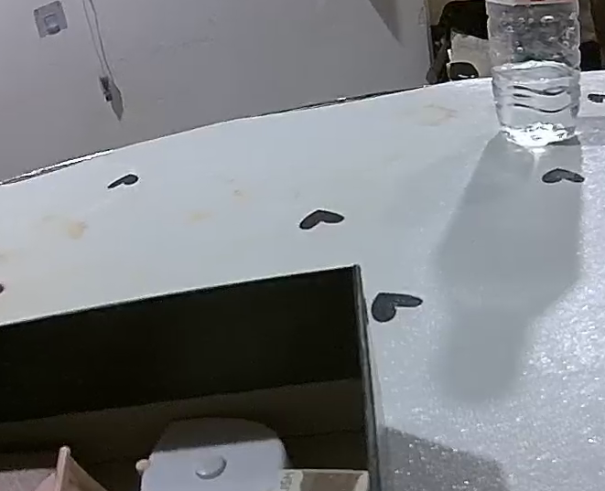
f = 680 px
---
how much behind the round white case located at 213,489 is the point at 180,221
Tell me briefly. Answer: Around 24.7 cm, I think.
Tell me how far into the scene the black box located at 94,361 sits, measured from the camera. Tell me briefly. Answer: 23.1 cm.
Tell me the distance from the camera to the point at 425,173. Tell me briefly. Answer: I'd say 44.5 cm.
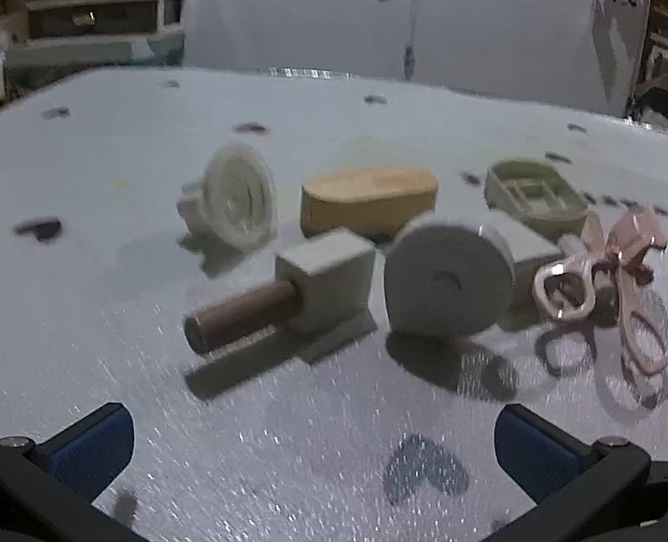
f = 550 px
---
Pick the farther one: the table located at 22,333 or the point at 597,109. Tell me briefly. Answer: The point at 597,109 is further.
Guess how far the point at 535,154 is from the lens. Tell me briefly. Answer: I'd estimate 48.0 cm.
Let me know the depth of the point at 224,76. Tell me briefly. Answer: Depth: 65.5 cm.
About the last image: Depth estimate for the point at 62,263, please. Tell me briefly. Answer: The depth is 24.9 cm.
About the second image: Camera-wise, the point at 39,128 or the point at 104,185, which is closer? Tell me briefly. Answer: The point at 104,185 is closer.
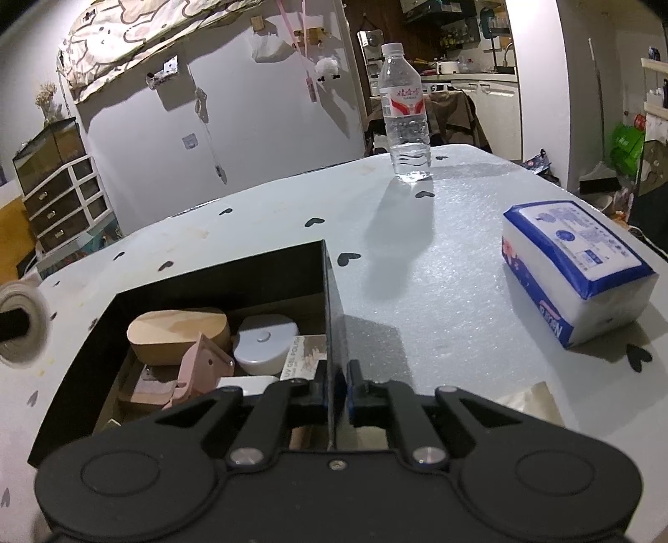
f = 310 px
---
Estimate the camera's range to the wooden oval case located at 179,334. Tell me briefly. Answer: Close to 20.0 cm.
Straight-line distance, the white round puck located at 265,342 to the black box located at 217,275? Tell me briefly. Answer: 6.1 cm or so.
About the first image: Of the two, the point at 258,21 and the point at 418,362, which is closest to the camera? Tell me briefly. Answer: That's the point at 418,362.
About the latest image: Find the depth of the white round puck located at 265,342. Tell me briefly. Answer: Somewhere near 21.1 cm.
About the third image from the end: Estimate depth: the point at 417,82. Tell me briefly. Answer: It's 119.0 cm away.
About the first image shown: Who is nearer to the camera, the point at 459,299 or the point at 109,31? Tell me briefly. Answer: The point at 459,299 is nearer.
